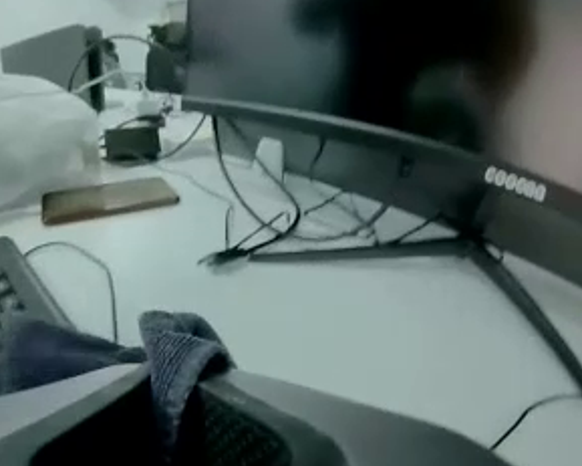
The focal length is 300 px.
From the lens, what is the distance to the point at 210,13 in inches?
9.78

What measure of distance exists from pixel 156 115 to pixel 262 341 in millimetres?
476

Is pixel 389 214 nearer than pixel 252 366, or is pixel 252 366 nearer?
pixel 252 366

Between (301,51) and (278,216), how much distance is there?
0.557 feet

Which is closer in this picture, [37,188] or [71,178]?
[37,188]

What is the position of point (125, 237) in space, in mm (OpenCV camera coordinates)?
(-150, 6, 252)

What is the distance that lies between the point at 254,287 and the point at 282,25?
0.709 feet

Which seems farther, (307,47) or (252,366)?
(307,47)

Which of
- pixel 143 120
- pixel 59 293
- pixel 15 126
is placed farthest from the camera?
pixel 143 120

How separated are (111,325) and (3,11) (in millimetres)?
4275

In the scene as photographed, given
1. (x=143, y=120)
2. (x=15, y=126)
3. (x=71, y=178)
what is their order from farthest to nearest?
(x=143, y=120) > (x=71, y=178) > (x=15, y=126)

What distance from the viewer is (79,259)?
210mm

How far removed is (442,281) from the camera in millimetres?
287

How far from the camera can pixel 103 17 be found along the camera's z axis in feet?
9.999

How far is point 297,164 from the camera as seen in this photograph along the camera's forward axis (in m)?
0.409

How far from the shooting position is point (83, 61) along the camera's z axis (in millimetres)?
524

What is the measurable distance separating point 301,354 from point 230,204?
0.202 m

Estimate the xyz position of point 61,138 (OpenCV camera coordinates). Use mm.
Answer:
(-249, -108, 261)

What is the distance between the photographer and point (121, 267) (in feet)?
0.710

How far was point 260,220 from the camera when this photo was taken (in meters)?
0.320

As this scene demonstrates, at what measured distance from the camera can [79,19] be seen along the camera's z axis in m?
2.754

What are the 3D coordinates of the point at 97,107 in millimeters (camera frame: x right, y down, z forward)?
(-456, -315, 602)

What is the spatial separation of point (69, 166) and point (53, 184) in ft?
0.100
